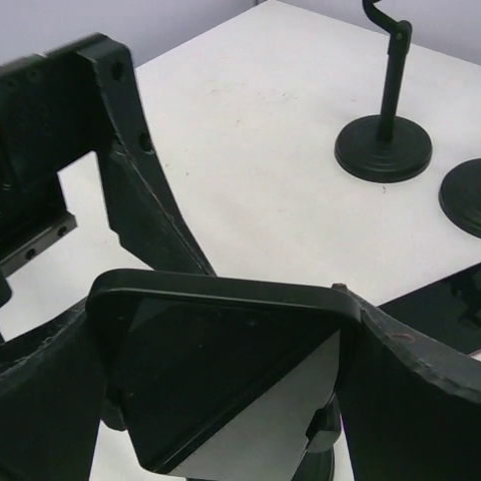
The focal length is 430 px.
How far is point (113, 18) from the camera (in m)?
0.734
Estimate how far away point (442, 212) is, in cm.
45.6
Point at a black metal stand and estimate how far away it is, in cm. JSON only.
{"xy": [384, 147], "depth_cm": 50.9}
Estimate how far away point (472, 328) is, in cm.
36.3
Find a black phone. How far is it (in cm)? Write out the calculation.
Location: (475, 308)
Endpoints: (448, 277), (480, 349)
Apparent size = sqrt((480 - 448)^2 + (349 - 277)^2) = 79 px
Physical size ≈ 7.0 cm
Depth = focal length * physical size / apparent size = 430 * 7.0 / 79 = 38.1 cm
